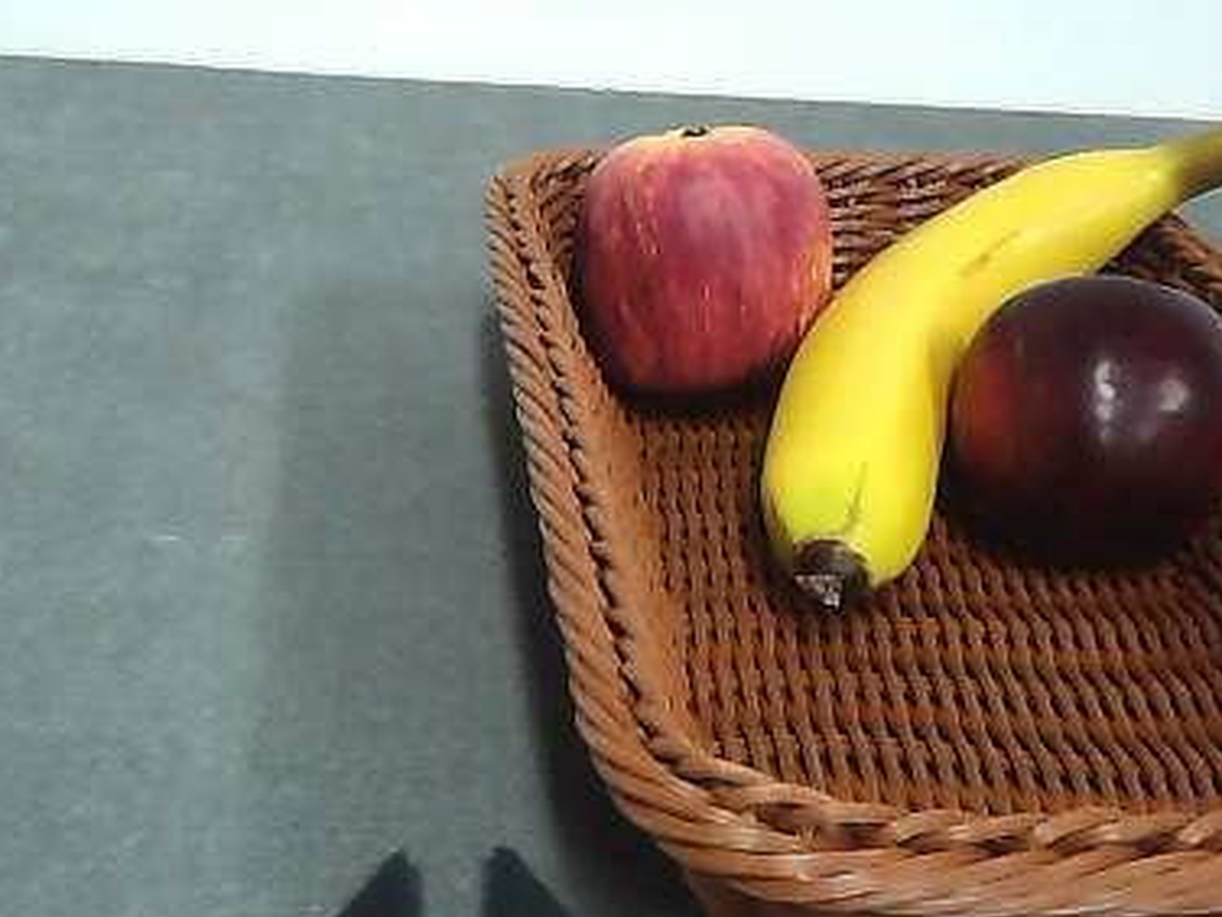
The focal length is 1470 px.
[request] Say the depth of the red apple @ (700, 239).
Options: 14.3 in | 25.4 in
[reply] 14.3 in
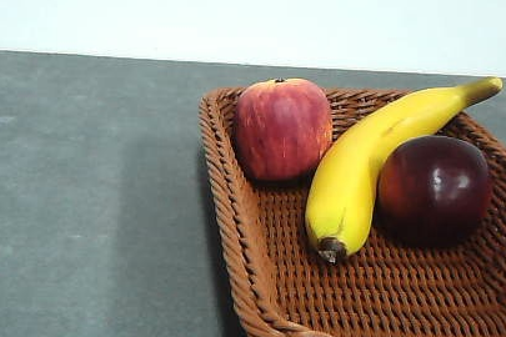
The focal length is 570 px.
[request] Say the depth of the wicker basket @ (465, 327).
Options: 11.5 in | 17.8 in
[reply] 11.5 in
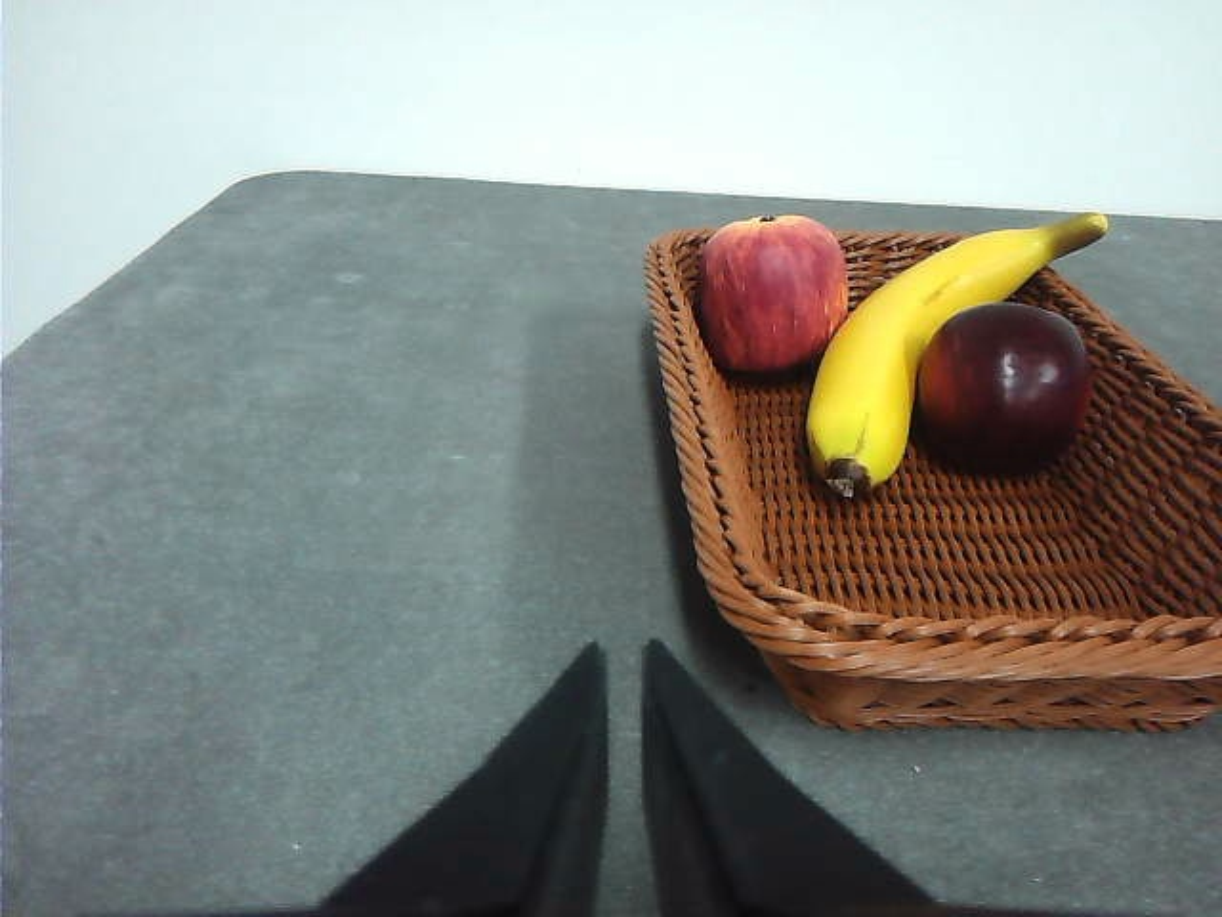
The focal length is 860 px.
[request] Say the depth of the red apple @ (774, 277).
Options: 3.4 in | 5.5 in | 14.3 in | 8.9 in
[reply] 14.3 in
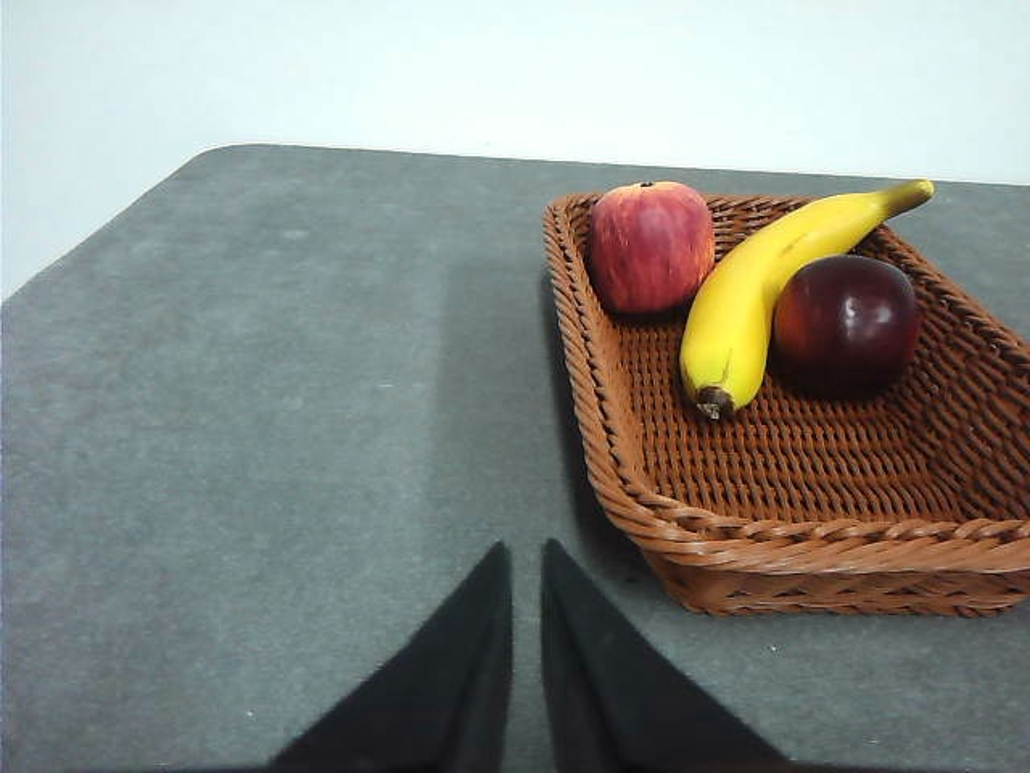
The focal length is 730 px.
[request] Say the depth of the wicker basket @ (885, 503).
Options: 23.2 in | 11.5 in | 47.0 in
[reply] 11.5 in
